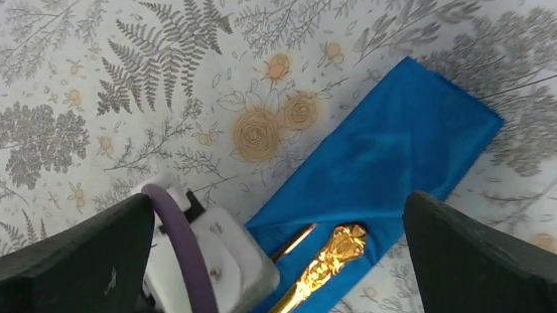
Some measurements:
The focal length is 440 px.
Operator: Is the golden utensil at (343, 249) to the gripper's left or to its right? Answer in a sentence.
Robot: With respect to the fingers, the golden utensil at (343, 249) is located on the right.
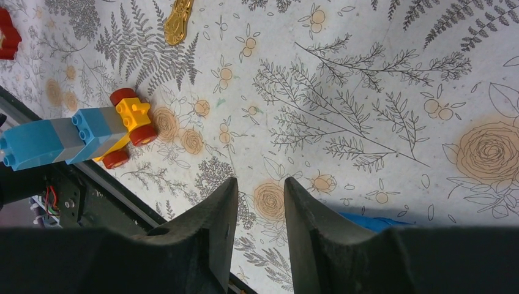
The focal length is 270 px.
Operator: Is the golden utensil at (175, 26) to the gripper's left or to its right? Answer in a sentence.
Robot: With respect to the fingers, the golden utensil at (175, 26) is located on the left.
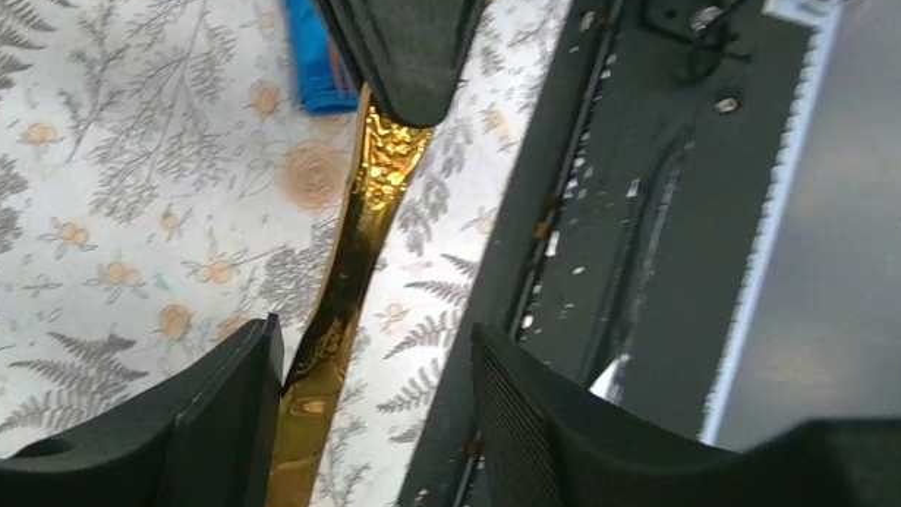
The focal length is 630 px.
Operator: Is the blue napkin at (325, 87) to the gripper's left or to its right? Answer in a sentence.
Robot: With respect to the fingers, the blue napkin at (325, 87) is located on the left.
